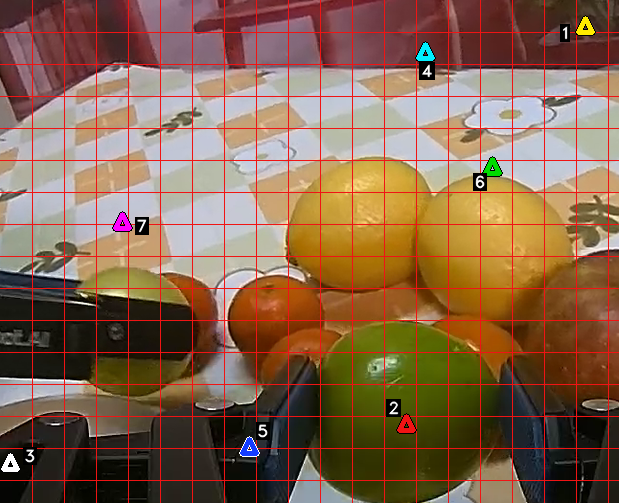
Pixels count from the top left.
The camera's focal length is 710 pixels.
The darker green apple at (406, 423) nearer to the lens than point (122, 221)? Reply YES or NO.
YES
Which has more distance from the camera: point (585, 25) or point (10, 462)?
point (585, 25)
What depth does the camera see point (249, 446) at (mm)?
102 mm
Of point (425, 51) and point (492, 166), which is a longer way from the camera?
point (425, 51)
